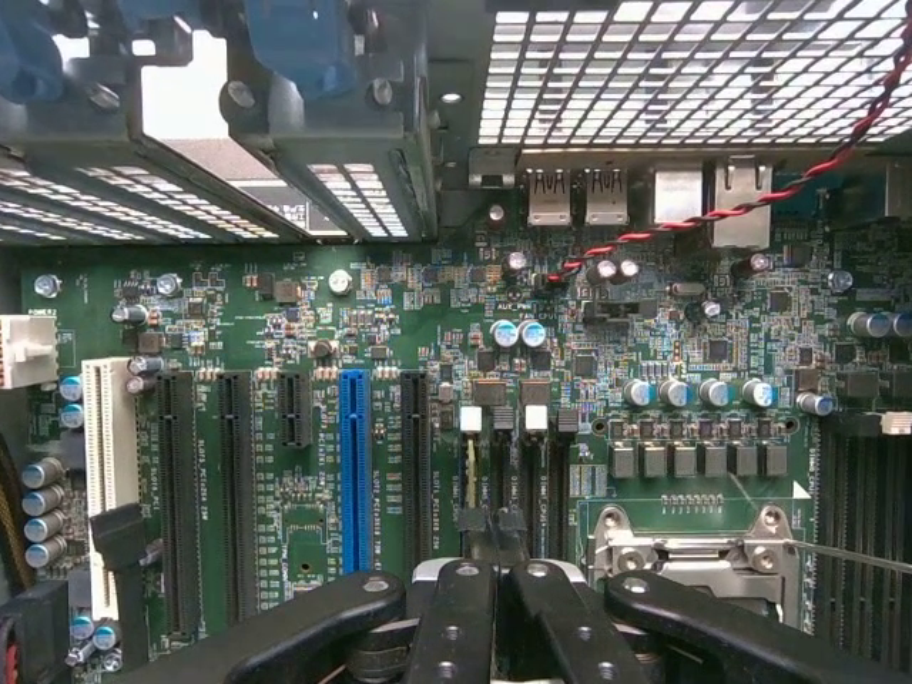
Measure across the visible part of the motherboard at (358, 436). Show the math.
Physical size ~ 27.5 cm
Endpoints: (33, 449), (823, 418)
Apparent size = sqrt((823 - 33)**2 + (449 - 418)**2) = 791 px
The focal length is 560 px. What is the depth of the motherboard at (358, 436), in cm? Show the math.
Distance from the camera = focal length * physical size / apparent size = 560 * 27.5 / 791 = 19.5 cm
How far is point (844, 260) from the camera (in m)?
0.192
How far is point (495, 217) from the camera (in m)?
0.179
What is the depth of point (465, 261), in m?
0.191
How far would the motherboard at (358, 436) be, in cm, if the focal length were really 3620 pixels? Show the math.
Distance from the camera = focal length * physical size / apparent size = 3620 * 27.5 / 791 = 125.9 cm
